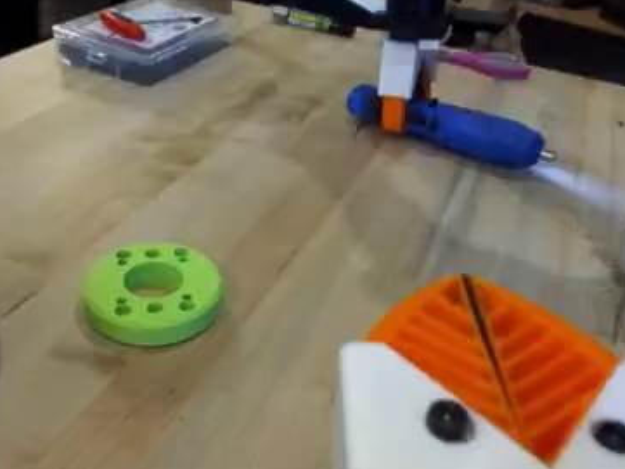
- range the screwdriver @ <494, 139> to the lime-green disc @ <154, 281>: 37 cm.
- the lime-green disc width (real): 8 cm.
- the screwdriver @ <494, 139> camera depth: 61 cm.
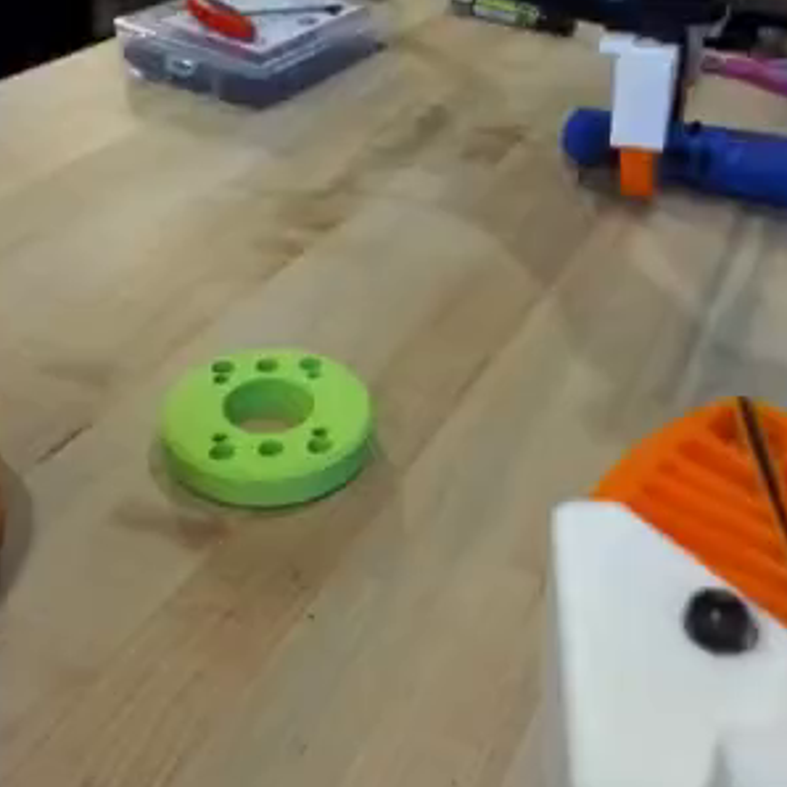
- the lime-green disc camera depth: 43 cm.
